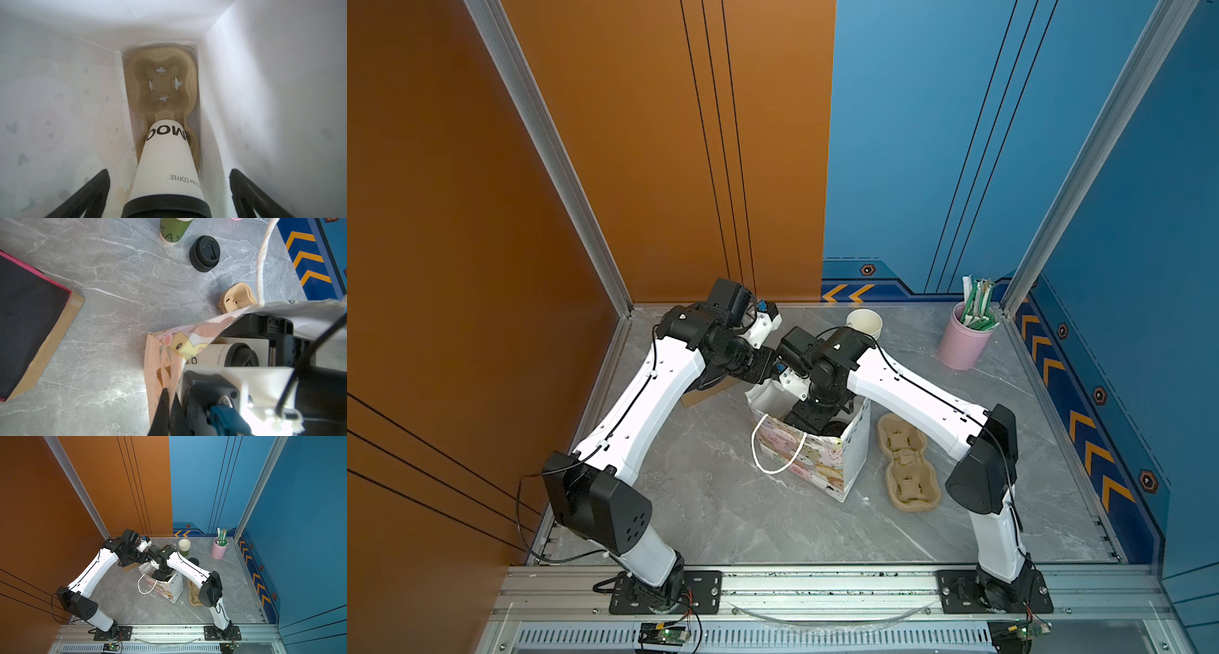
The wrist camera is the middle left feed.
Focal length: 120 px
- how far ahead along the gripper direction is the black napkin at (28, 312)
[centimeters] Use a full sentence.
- The along-axis distance from the fingertips to the black napkin at (28, 312) works out to 15.0cm.
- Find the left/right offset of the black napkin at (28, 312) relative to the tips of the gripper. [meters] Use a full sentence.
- The lateral offset of the black napkin at (28, 312) from the gripper fingertips is 0.263m to the left.
